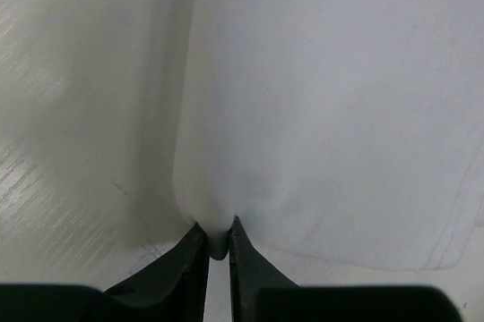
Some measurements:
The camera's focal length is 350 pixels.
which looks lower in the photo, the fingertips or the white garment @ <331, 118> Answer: the fingertips
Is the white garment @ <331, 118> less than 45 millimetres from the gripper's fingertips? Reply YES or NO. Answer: NO
